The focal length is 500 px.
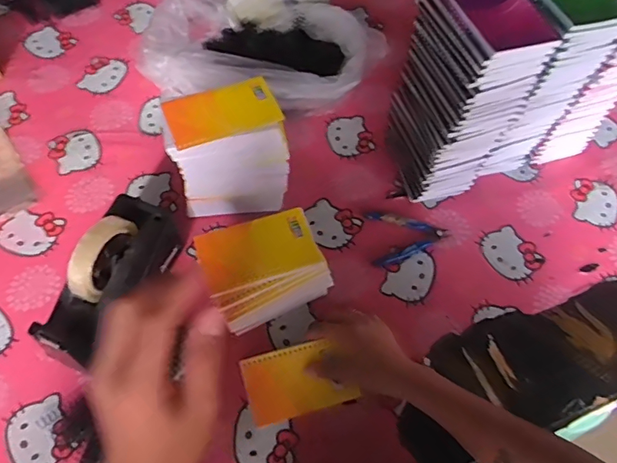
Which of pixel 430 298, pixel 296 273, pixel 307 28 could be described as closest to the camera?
pixel 296 273

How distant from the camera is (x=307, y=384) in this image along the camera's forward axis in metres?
0.60

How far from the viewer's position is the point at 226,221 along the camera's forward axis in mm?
716

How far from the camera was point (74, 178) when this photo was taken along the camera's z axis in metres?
0.75

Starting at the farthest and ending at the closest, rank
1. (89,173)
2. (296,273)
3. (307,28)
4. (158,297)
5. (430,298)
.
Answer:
(307,28)
(89,173)
(430,298)
(296,273)
(158,297)

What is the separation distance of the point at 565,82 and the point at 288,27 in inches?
18.78

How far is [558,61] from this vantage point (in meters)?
0.55

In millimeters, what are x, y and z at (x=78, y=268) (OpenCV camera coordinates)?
(-256, 41, 552)

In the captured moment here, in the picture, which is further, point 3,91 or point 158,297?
point 3,91

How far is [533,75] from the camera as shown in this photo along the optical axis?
1.825 ft

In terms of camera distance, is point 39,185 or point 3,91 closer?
point 39,185

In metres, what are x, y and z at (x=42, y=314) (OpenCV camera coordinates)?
(-0.347, 0.108, 0.649)

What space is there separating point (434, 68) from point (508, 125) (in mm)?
135

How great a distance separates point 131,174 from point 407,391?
1.651 feet

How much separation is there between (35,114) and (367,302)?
61.0cm

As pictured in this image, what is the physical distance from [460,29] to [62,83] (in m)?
0.66

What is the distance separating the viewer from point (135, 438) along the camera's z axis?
290mm

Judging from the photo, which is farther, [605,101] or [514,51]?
[605,101]

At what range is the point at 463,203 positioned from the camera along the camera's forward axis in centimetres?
75.2

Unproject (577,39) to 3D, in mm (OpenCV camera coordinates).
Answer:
(291, -208, 538)

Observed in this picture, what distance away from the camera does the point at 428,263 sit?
0.70 metres

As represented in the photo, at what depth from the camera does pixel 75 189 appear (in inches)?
29.02

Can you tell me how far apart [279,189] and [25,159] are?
40.6 centimetres
